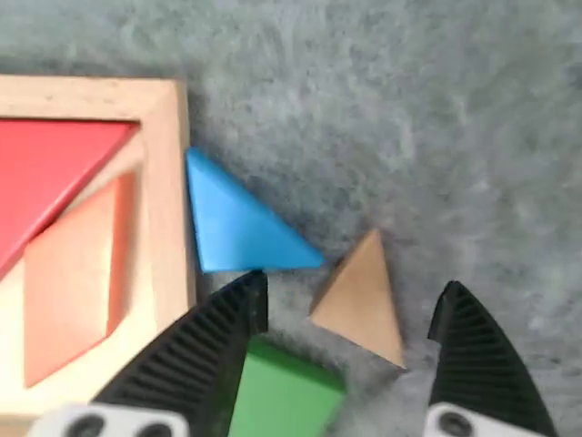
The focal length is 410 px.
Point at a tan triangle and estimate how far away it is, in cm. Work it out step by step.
Location: (361, 308)
Opposite edges: (310, 313), (393, 297)
Apparent size = sqrt((393 - 310)**2 + (313 - 297)**2) = 85 px
True size ~ 2.5 cm
Distance = focal length * true size / apparent size = 410 * 2.5 / 85 = 12.1 cm
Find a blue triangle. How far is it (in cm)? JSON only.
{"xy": [237, 231], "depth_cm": 11.4}
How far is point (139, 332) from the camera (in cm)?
13.1
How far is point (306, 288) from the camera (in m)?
0.128
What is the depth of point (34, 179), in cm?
11.4
